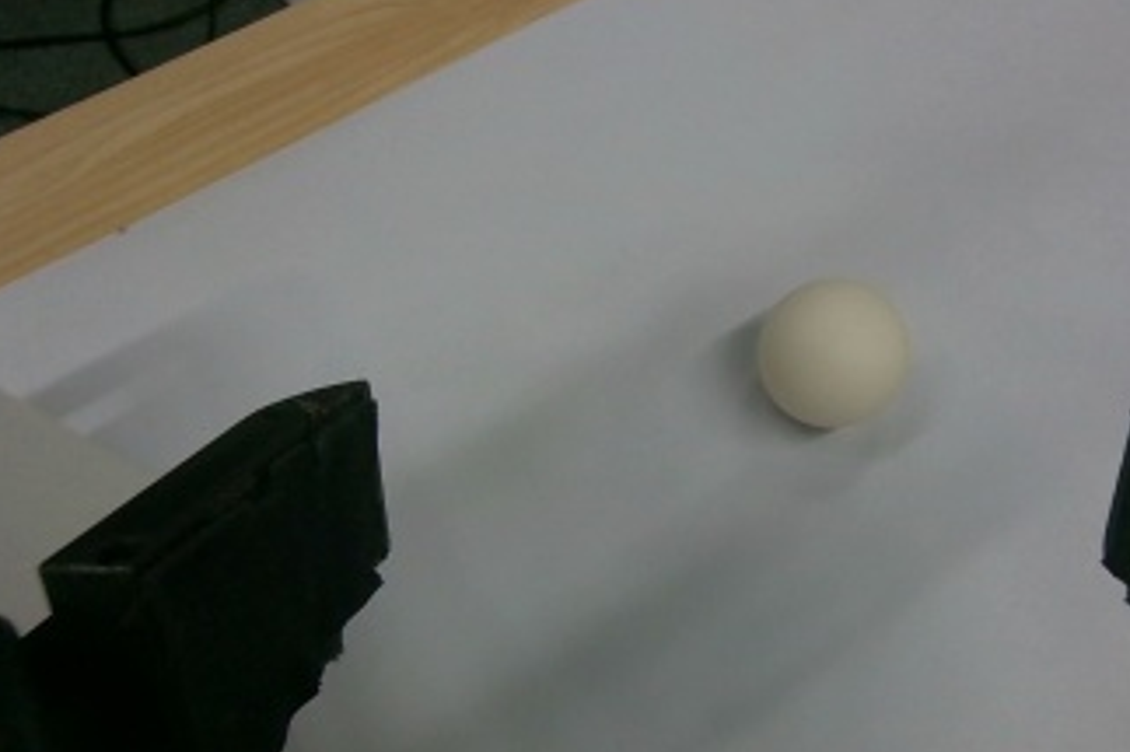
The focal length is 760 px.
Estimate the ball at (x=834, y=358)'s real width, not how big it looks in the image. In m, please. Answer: 0.039 m.
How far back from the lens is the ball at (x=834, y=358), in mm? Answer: 189 mm.
